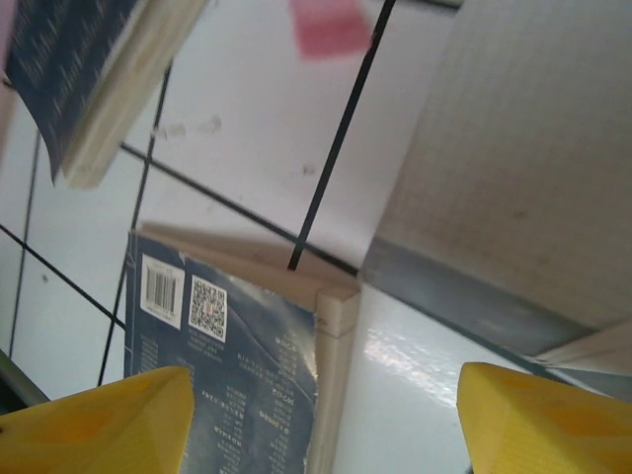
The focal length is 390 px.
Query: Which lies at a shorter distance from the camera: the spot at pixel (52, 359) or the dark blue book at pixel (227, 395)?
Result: dark blue book at pixel (227, 395)
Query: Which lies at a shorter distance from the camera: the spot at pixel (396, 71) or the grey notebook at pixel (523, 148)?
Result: grey notebook at pixel (523, 148)
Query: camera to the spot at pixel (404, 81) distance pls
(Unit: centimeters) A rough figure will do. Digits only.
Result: 14
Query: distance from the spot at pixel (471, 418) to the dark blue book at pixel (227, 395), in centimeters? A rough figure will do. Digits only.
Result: 12
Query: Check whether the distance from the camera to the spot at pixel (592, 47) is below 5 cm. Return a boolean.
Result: false
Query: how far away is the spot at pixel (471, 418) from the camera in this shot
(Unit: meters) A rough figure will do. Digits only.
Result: 0.09
